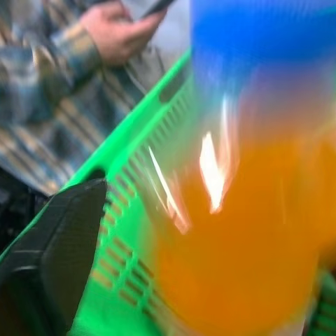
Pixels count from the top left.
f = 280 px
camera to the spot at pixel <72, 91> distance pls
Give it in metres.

The depth is 0.485 metres.

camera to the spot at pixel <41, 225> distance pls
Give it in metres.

The depth is 0.070 metres.

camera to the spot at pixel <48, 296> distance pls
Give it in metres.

The depth is 0.062 metres.

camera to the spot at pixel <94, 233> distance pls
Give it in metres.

The depth is 0.088 metres.

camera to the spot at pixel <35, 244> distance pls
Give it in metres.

The depth is 0.064 metres.

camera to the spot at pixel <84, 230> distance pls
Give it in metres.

The depth is 0.081 metres.

